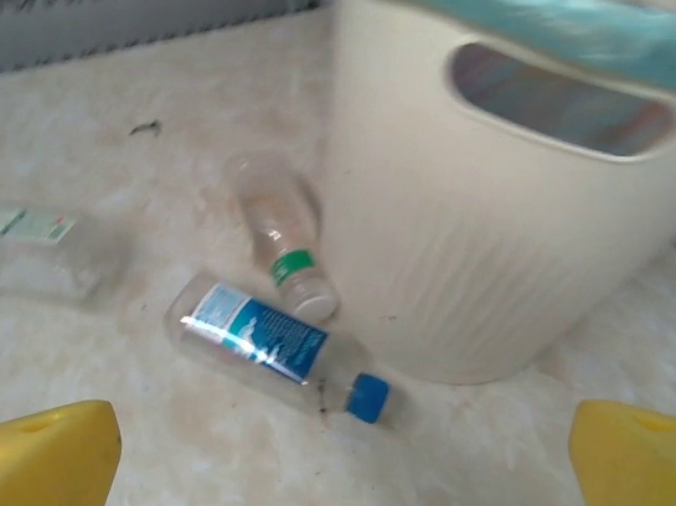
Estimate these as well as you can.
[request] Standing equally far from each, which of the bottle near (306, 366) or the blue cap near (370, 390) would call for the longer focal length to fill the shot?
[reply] The blue cap
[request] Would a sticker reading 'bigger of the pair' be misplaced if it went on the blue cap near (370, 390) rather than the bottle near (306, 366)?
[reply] Yes
